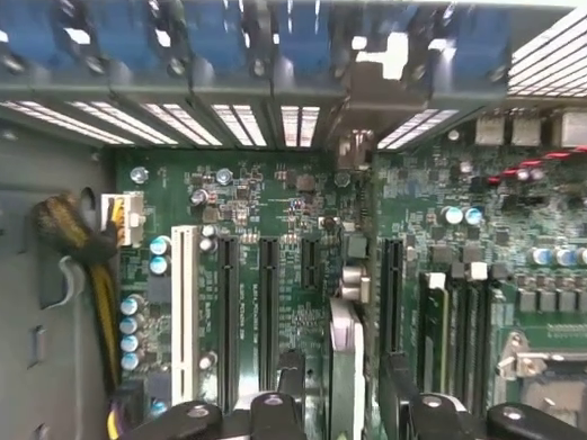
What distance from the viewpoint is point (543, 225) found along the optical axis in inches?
8.68

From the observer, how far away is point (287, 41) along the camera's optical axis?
0.10 meters

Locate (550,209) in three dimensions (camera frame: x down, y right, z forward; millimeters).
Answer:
(-5, 132, 221)

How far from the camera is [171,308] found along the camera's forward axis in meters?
0.22

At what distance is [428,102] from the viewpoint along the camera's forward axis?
0.391 ft

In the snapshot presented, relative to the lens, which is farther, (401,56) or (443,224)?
(443,224)

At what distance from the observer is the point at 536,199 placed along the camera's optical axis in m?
0.21

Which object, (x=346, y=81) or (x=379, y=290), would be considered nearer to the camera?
(x=346, y=81)

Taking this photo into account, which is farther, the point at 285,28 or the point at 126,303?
the point at 126,303

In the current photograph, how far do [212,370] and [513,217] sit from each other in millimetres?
170

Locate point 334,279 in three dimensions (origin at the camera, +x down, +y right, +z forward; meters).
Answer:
(0.030, 0.021, 0.221)

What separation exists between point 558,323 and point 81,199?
24.0 centimetres

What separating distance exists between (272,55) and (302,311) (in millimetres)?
141

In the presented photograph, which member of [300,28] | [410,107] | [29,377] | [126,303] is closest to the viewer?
[300,28]

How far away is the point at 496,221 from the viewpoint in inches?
8.69

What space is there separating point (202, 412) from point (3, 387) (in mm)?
95

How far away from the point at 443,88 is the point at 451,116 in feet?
0.08

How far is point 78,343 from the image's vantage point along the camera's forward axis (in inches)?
7.73

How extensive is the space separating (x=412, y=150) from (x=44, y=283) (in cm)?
17.1

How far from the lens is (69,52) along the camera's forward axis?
0.354 feet

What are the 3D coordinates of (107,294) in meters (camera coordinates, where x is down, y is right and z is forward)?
(0.035, -0.087, 0.210)

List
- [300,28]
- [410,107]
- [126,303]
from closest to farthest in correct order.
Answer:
1. [300,28]
2. [410,107]
3. [126,303]

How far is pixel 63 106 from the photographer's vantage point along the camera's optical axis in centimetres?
12.8
